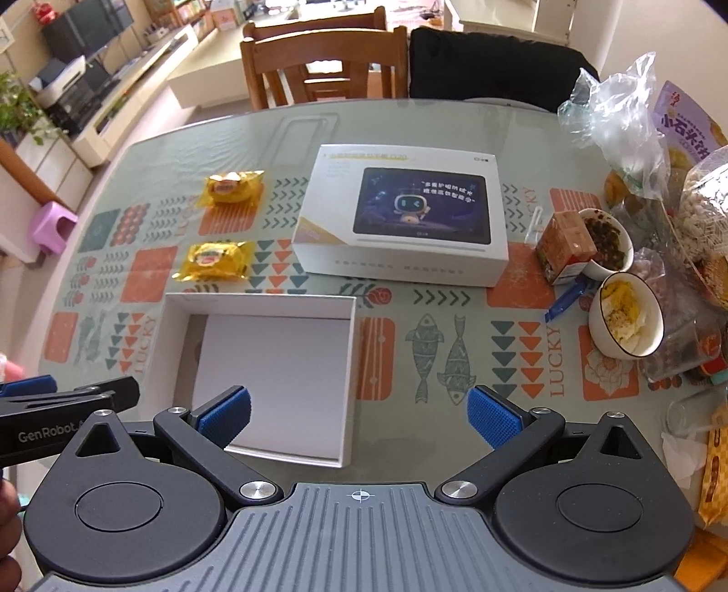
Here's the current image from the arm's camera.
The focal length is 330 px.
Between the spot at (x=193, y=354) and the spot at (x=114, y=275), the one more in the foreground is the spot at (x=193, y=354).
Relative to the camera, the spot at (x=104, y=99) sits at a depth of 172.0 centimeters.
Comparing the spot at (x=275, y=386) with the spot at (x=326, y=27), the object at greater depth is the spot at (x=326, y=27).
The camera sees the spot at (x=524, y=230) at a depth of 44.1 centimeters.
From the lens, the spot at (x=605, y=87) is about 29.1 centimeters away.
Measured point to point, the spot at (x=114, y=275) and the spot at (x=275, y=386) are 38.6 centimeters apart.
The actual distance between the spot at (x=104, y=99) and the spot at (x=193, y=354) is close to 282.4 centimeters.
